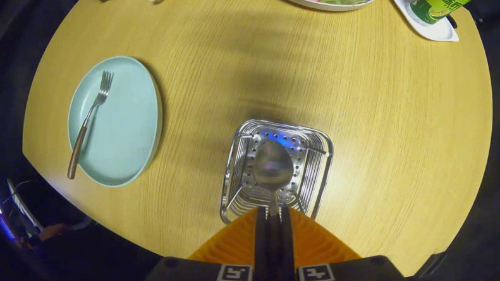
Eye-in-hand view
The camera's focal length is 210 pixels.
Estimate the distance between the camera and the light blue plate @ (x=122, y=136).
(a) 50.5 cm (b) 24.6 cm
b
